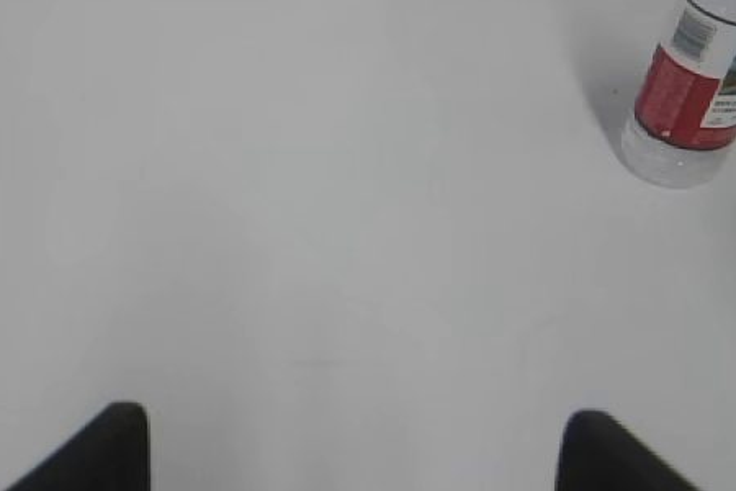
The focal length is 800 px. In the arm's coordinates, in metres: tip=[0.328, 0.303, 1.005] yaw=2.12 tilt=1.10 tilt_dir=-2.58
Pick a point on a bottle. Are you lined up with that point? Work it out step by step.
Bottle: pixel (715, 46)
Where the gripper would land if it went straight down: below the image
Gap right in the image ≈ 0.183 m
Gap up in the image ≈ 0.302 m
Image right, in the arm's axes = (cos(yaw), sin(yaw)) = (cos(2.12), sin(2.12)) = (-0.522, 0.853)
Image up, in the arm's axes = (-sin(yaw), cos(yaw)) = (-0.853, -0.522)
Move = gap right × image right + gap up × image up = 0.183 × (-0.522, 0.853) + 0.302 × (-0.853, -0.522) = (-0.353, -0.002) m
New position = tip + move = (0.328, 0.303) + (-0.353, -0.002) = (-0.025, 0.301) m
Distance to move = √((-0.353)² + (-0.002)²) = 0.353 m
Lined up (within 0.02 m)? 0.353 ≥ 0.02, so no
